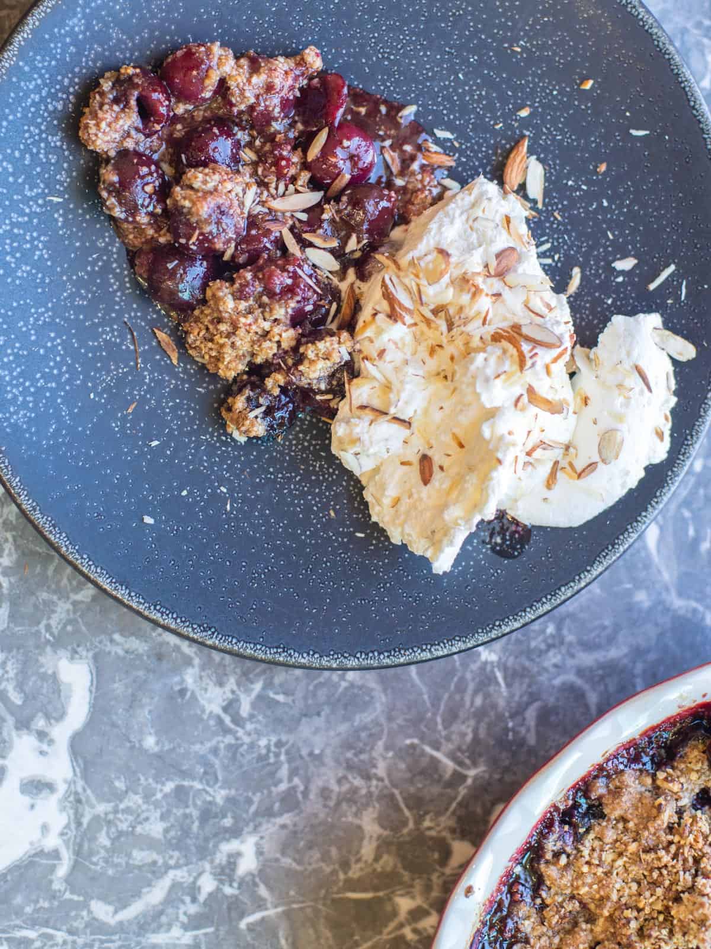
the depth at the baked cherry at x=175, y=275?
357 millimetres from the camera.

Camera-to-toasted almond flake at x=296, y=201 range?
Around 365 millimetres.

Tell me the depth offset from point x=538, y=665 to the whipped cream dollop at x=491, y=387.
Something like -65 millimetres.

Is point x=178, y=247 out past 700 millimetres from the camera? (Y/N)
N

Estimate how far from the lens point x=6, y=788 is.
About 398 millimetres from the camera.

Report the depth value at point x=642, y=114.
Estimated at 385 millimetres.

